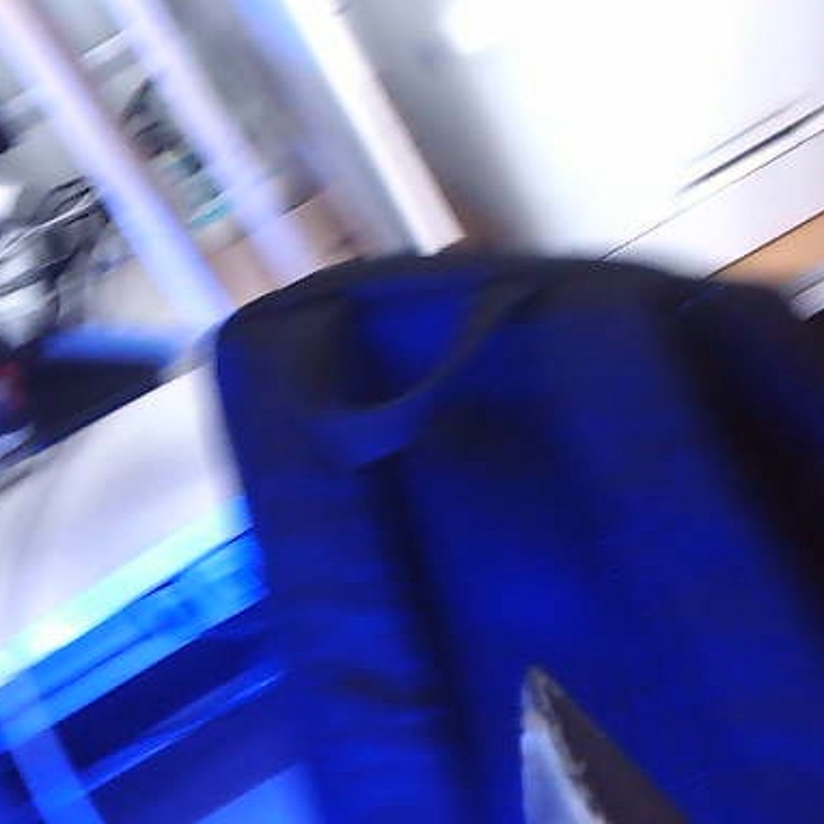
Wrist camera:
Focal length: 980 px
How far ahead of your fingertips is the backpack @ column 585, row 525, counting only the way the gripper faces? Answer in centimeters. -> 22.7 centimeters.
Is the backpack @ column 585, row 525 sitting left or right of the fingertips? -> Right.
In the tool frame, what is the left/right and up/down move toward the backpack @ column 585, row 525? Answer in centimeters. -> Right: 12.8 centimeters and down: 19.7 centimeters.
